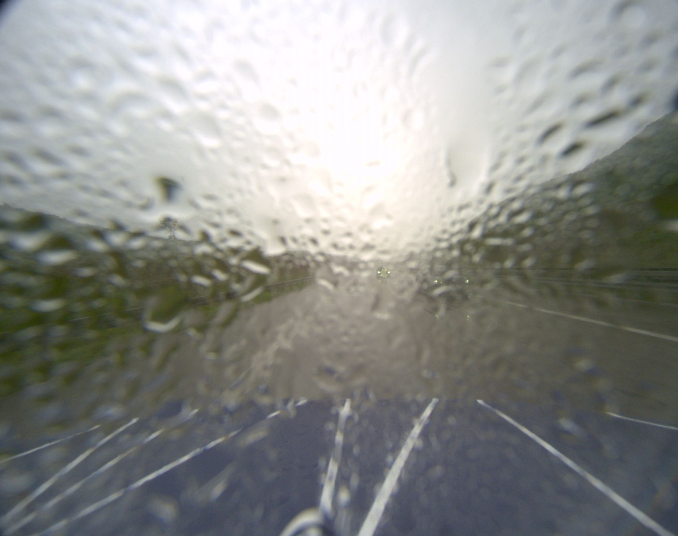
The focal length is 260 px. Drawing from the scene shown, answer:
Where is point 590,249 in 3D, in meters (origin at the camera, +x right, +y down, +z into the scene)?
(40.92, -2.97, 39.77)

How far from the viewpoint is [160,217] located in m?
15.9

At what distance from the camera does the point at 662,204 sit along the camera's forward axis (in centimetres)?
4057

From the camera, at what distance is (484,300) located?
11.7 m

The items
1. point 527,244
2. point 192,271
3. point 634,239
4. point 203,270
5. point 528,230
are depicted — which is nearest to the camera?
point 192,271

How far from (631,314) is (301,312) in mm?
12963

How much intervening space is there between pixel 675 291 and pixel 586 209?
76.8 meters

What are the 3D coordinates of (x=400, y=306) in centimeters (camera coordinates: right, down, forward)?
(260, 161, 1061)

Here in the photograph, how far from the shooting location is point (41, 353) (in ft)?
14.1

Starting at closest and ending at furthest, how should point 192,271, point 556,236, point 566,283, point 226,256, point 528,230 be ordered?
point 566,283, point 192,271, point 226,256, point 556,236, point 528,230

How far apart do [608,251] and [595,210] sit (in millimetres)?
37087

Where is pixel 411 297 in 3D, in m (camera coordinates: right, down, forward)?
(3.86, 1.56, 13.34)

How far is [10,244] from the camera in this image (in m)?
45.2

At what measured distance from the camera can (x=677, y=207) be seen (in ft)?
118

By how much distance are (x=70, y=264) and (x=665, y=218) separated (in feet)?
198

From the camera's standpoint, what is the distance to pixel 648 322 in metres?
8.88

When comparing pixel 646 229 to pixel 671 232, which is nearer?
pixel 671 232

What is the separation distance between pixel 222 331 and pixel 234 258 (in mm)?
21228

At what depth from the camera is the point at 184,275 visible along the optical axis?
52.3ft

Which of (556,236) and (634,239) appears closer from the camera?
(634,239)

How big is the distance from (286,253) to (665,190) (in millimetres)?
61253

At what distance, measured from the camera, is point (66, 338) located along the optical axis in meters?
4.75

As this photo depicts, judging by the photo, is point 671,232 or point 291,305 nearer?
point 291,305
